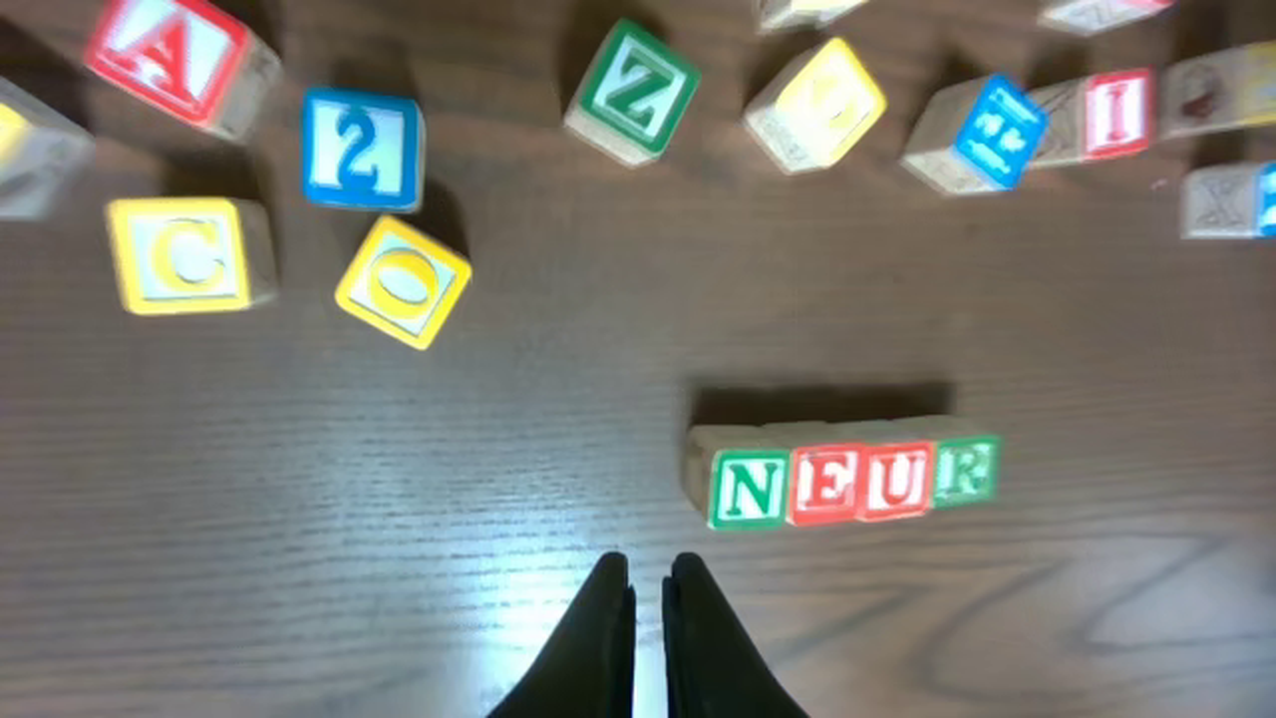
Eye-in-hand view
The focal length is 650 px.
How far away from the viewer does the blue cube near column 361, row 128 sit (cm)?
17.7 cm from the camera.
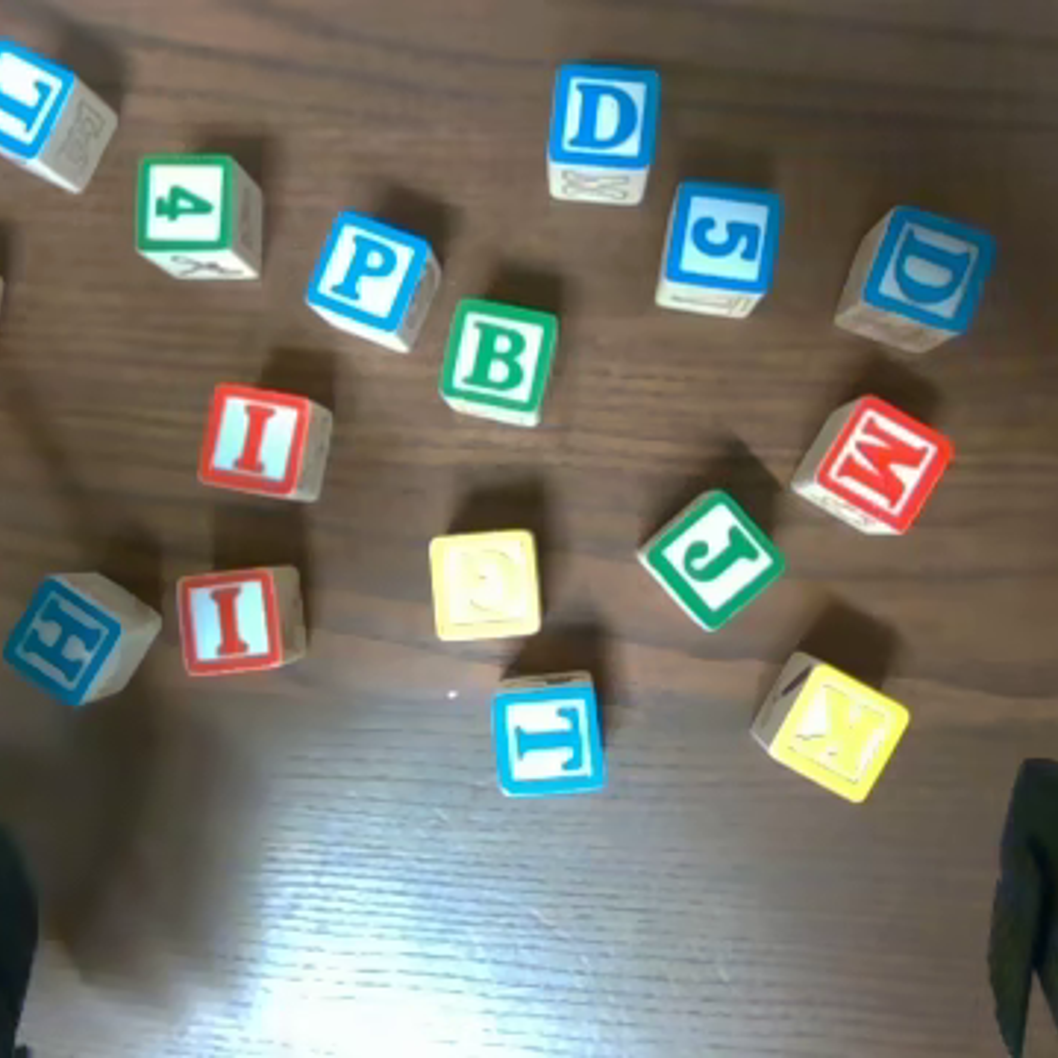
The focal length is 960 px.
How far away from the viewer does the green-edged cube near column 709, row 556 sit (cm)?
27.3 cm from the camera.
